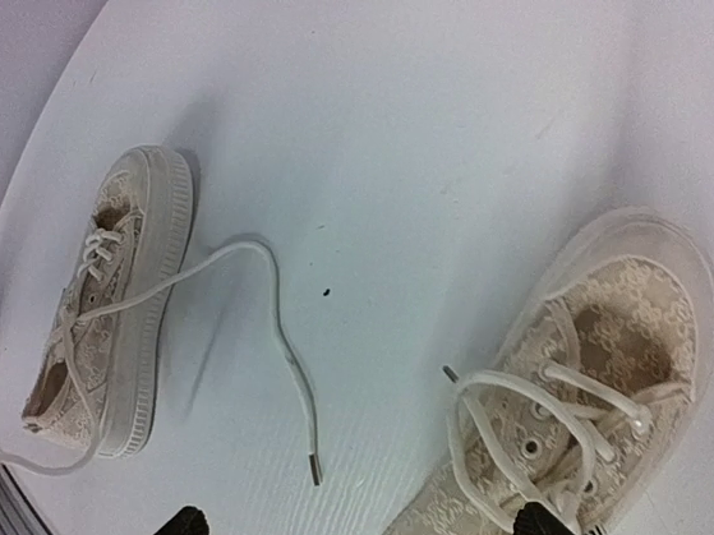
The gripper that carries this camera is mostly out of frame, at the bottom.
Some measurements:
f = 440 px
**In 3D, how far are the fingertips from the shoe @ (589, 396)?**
0.104 m

